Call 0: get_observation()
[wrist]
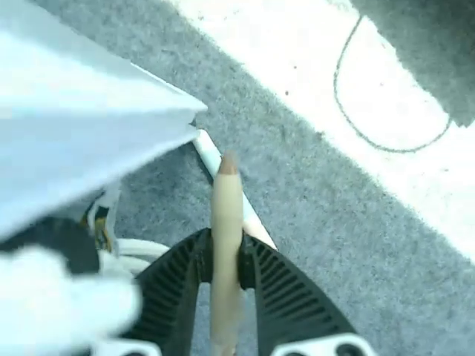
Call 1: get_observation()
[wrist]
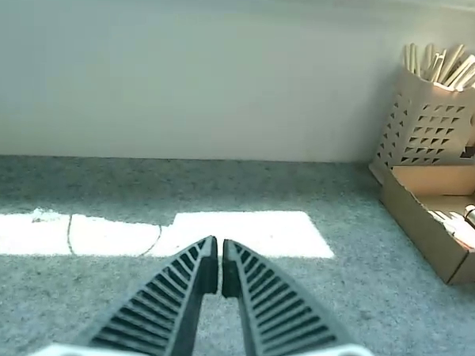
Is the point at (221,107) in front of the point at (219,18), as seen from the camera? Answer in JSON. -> {"estimate": false}
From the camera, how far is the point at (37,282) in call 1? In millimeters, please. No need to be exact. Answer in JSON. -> {"estimate_mm": 321}
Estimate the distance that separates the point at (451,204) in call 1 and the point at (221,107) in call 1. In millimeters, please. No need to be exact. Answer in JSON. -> {"estimate_mm": 337}
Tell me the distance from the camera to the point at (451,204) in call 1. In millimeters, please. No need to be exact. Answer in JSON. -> {"estimate_mm": 477}
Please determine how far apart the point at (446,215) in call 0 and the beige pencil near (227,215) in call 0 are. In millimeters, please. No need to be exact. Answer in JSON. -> {"estimate_mm": 189}
